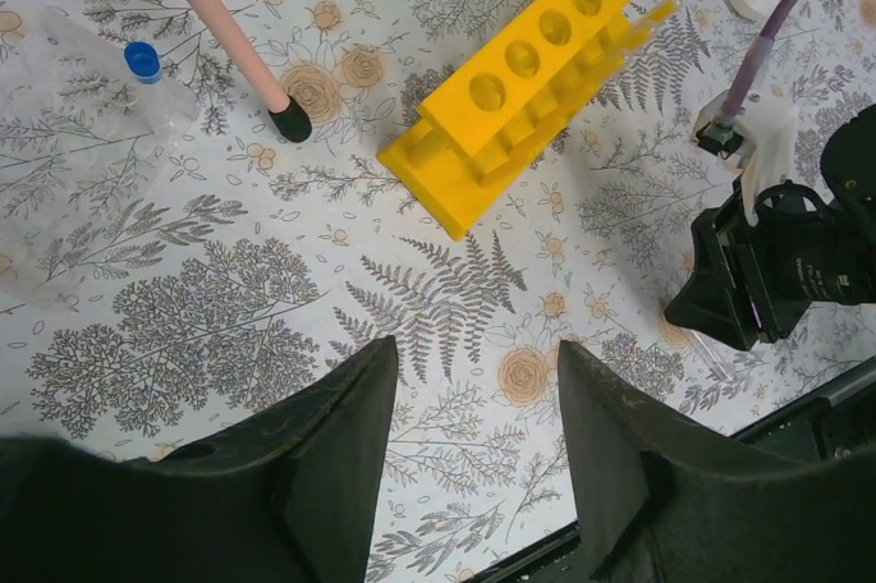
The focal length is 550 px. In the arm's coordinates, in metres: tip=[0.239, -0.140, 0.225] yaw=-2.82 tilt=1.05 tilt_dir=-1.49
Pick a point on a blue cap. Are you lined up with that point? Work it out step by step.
Blue cap: at (143, 62)
Going straight down, the gripper lands at: (345, 352)
Gap right in the image ~ -0.107 m
Gap up in the image ~ 0.126 m
Image right, in the arm's axes = (cos(yaw), sin(yaw)) = (cos(-2.82), sin(-2.82)) = (-0.949, -0.316)
Image up, in the arm's axes = (-sin(yaw), cos(yaw)) = (0.316, -0.949)
Move = gap right * image right + gap up * image up = -0.107 * (-0.949, -0.316) + 0.126 * (0.316, -0.949) = (0.141, -0.086) m
New position = tip + move = (0.239, -0.140) + (0.141, -0.086) = (0.380, -0.226) m
Length of the move = sqrt(0.141**2 + (-0.086)**2) = 0.165 m
Lined up (within 0.02 m)? 0.165 >= 0.02, so no
